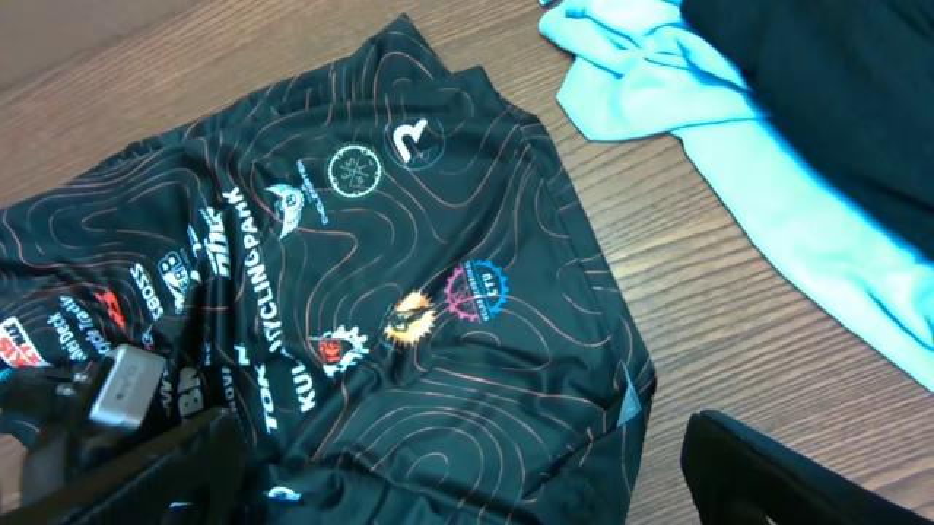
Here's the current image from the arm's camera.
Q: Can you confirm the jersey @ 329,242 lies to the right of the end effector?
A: no
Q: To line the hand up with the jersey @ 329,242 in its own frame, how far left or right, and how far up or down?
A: left 9.9 centimeters, down 6.0 centimeters
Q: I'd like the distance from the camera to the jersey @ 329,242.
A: 34.5 centimeters
